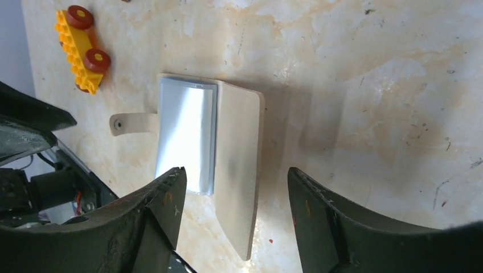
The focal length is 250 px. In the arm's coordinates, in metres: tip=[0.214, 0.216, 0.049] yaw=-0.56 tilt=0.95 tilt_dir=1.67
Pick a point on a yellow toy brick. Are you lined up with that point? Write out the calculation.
Yellow toy brick: pixel (89, 60)
Spot straight below the gripper: (245, 168)
Offset right in the picture ≈ -0.234 m
Offset up in the picture ≈ 0.085 m
Picture right, in the arm's axes = (cos(yaw), sin(yaw)) = (cos(-0.56), sin(-0.56)) = (0.847, -0.531)
Picture up, in the arm's axes = (-sin(yaw), cos(yaw)) = (0.531, 0.847)
Move = offset right · picture right + offset up · picture up = -0.234 · (0.847, -0.531) + 0.085 · (0.531, 0.847) = (-0.153, 0.196) m
Target = tip + move = (0.214, 0.216) + (-0.153, 0.196) = (0.061, 0.412) m
Length of the move = √((-0.153)² + 0.196²) = 0.249 m
Lined up (within 0.02 m)? 0.249 ≥ 0.02, so no
